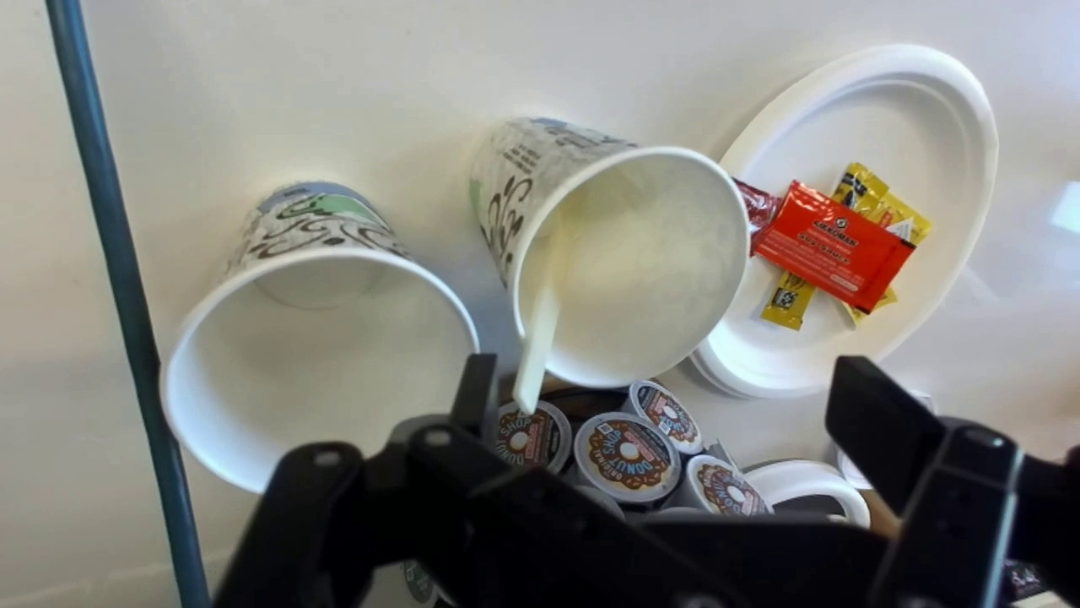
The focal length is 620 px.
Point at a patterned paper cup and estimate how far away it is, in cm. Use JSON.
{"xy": [327, 340], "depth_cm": 26.3}
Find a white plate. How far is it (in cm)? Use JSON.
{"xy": [887, 111], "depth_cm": 35.2}
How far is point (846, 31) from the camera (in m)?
0.323
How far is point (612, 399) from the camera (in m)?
0.331
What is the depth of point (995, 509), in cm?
8.8
